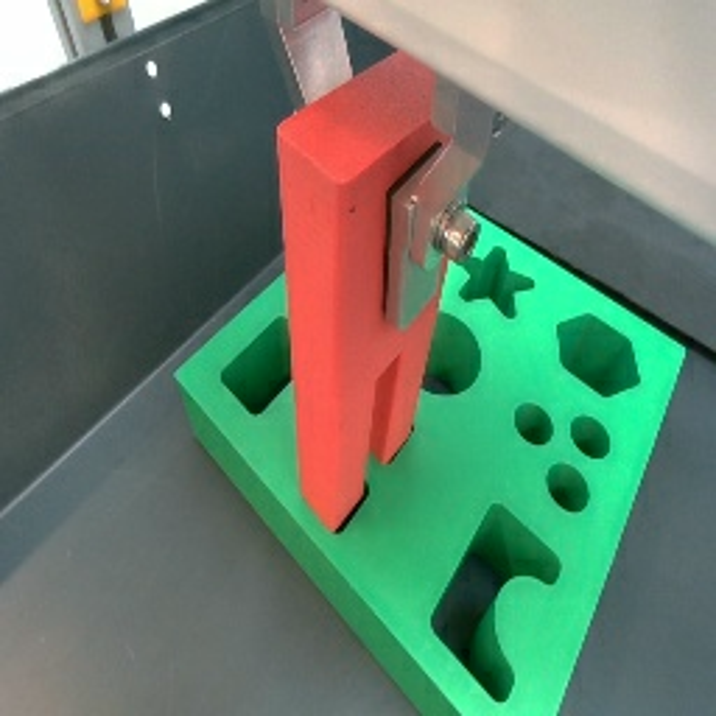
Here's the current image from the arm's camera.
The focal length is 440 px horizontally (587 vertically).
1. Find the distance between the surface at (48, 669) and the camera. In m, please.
Roughly 0.222 metres.
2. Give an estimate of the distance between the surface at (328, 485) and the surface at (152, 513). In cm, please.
Straight line: 14.2 centimetres.
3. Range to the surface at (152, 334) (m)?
It's about 0.312 metres away.
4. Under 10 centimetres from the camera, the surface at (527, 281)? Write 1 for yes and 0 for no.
0
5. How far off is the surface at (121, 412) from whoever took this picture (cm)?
30.1 centimetres from the camera.
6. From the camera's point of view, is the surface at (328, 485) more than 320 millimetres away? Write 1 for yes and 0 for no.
0
